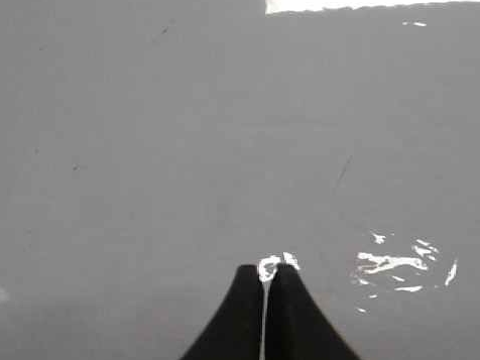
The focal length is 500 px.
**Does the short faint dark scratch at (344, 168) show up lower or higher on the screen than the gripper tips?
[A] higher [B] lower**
A

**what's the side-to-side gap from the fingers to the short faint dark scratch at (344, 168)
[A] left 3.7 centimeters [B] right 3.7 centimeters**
B

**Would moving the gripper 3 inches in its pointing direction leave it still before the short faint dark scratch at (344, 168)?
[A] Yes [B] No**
A

